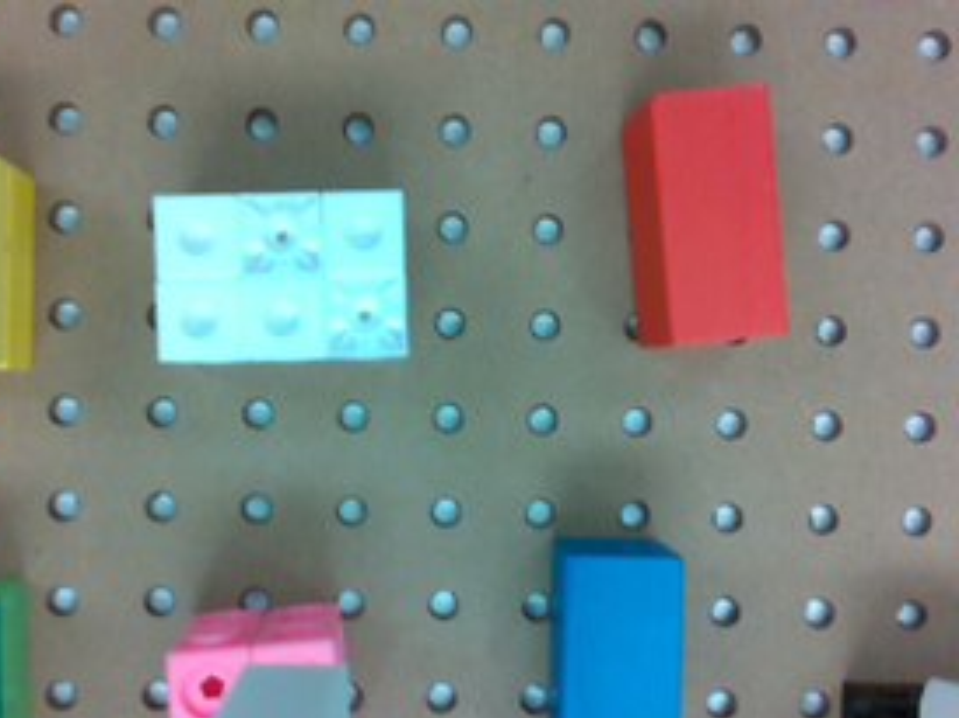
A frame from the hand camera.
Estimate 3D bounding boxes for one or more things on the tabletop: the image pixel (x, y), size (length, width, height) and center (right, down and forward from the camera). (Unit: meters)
red block: [701, 166]; [0.058, 0.031, 0.030]; [0.052, -0.032, 0.271] m
pink block: [299, 635]; [0.021, 0.009, 0.038]; [-0.043, 0.066, 0.257] m

